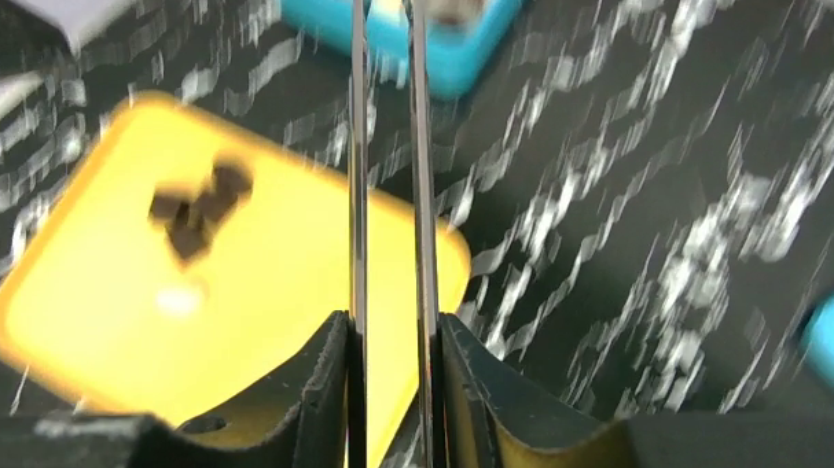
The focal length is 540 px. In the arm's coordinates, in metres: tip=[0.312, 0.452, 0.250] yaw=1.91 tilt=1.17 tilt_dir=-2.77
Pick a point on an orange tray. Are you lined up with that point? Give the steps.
Orange tray: at (94, 320)
Going straight down, the gripper lands at: (422, 382)
Error right in the image ~ -0.242 m
Error up in the image ~ 0.047 m
Image right, in the arm's axes = (cos(yaw), sin(yaw)) = (cos(1.91), sin(1.91)) = (-0.333, 0.943)
Image up, in the arm's axes = (-sin(yaw), cos(yaw)) = (-0.943, -0.333)
Move = error right * image right + error up * image up = -0.242 * (-0.333, 0.943) + 0.047 * (-0.943, -0.333) = (0.036, -0.244) m
Goal = tip + move = (0.312, 0.452) + (0.036, -0.244) = (0.348, 0.208) m
Length of the move = sqrt(0.036**2 + (-0.244)**2) = 0.247 m
Lined up (within 0.02 m)? 0.247 >= 0.02, so no
